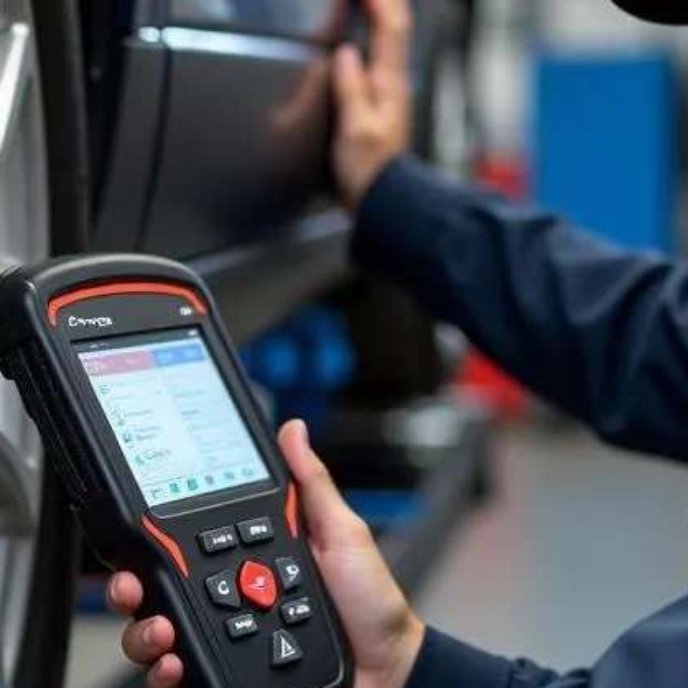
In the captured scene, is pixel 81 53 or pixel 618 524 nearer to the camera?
pixel 81 53

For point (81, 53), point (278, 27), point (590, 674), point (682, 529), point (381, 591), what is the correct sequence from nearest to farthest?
point (590, 674), point (381, 591), point (81, 53), point (278, 27), point (682, 529)

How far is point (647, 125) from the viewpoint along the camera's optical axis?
771 centimetres

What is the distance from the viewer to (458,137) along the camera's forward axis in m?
3.57

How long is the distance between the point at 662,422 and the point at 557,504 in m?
3.54

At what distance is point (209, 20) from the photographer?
154 centimetres

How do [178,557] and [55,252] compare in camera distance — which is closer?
[178,557]

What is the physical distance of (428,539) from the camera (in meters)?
2.92

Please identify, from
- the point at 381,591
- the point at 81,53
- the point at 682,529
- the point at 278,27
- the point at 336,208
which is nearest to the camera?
the point at 381,591

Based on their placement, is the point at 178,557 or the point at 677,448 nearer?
the point at 178,557

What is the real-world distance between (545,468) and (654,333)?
4.37m

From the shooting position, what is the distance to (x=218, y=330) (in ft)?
4.03

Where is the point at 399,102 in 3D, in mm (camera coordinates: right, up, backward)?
(55, 242, -1984)

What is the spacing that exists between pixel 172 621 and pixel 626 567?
338 centimetres

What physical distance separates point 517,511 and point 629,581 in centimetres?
100

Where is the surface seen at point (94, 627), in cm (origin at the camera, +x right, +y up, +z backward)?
(-45, -51, -361)

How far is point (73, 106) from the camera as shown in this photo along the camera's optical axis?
1288 millimetres

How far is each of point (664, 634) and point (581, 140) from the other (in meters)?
6.97

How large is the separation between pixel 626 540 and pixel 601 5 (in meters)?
5.21

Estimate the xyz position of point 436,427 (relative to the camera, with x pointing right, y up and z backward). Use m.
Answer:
(0.21, -0.19, -4.48)

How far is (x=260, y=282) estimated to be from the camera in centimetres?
189

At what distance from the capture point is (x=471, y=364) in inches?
291

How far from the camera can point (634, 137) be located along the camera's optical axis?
7.73m
